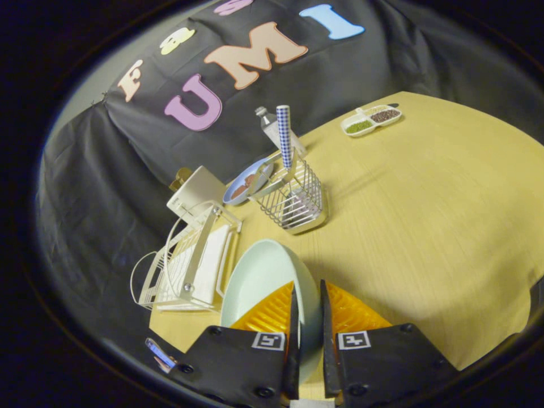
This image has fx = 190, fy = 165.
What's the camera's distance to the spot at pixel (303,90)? 61.0 centimetres
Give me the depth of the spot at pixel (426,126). 24.0 centimetres
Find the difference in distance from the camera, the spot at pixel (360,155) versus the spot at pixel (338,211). 6.0 centimetres
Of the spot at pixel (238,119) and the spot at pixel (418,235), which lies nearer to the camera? The spot at pixel (418,235)
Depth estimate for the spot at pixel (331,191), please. 28.9 centimetres
